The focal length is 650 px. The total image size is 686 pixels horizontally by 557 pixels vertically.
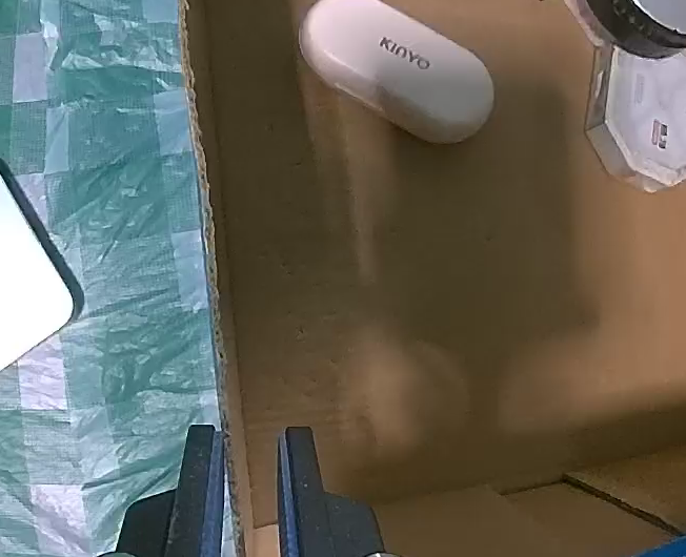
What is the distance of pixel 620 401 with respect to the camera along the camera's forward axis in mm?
251

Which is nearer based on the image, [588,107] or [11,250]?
[11,250]

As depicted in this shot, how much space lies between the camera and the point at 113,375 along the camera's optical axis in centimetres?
22.1

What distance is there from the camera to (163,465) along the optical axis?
0.730 ft

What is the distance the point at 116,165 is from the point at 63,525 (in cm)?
13.9

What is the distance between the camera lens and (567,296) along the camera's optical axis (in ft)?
0.817

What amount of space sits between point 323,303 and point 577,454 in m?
0.123

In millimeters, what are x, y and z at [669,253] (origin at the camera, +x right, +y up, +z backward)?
(145, 10, -258)

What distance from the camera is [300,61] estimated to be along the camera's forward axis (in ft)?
0.775

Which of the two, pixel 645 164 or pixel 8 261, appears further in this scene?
pixel 645 164

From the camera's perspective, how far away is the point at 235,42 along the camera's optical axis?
23.3cm

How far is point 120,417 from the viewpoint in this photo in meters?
0.221

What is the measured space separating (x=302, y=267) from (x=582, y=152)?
0.127 meters

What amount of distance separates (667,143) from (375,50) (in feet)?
0.416

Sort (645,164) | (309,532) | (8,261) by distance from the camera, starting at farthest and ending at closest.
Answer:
(645,164) > (8,261) > (309,532)

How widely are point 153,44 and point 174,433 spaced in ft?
0.485

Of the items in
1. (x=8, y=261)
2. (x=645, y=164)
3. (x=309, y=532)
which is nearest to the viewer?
(x=309, y=532)

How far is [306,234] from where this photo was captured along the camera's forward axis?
23.3 cm

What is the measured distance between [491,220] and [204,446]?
167 mm

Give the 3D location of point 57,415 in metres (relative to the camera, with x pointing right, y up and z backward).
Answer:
(-0.104, -0.051, -0.217)

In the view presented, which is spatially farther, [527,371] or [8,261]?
[527,371]

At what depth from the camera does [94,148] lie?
224mm

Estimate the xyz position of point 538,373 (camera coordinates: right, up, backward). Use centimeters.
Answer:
(7.8, -3.7, -24.5)
